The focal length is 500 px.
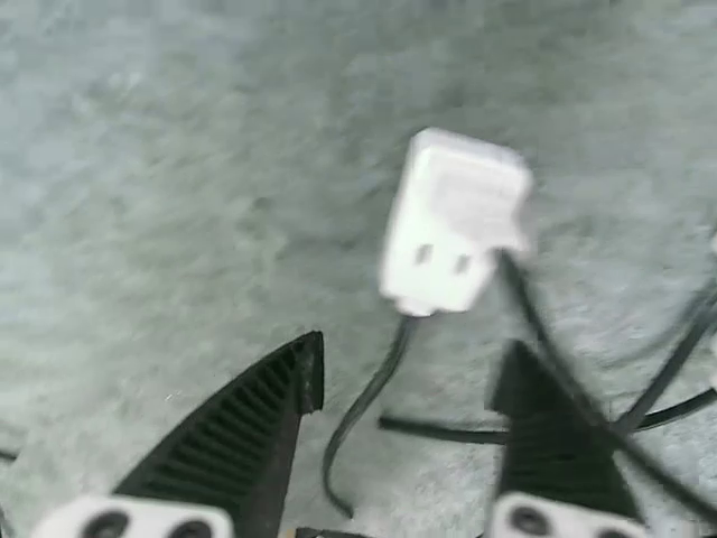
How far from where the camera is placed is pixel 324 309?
18.0 cm

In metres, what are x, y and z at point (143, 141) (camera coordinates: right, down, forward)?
(-0.068, -0.038, 0.153)

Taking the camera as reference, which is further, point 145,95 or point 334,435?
point 334,435

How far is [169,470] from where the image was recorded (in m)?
0.08

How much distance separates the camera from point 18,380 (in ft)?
0.68

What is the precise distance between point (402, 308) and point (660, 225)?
84 millimetres

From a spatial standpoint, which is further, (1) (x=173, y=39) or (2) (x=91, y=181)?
(2) (x=91, y=181)

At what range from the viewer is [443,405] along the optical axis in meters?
0.20

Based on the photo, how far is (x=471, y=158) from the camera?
132mm

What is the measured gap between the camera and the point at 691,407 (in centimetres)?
19.3

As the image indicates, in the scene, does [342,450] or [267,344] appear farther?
[342,450]

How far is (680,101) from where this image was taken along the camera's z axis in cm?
14.0

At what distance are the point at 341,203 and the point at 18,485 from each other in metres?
0.22

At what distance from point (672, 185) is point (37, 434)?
0.27 m

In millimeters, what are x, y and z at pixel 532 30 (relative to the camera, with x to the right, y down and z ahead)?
(43, -63, 134)

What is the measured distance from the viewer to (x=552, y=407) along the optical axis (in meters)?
0.10

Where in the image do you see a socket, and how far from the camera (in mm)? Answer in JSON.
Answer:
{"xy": [454, 224], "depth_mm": 140}

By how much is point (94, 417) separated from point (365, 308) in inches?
5.10
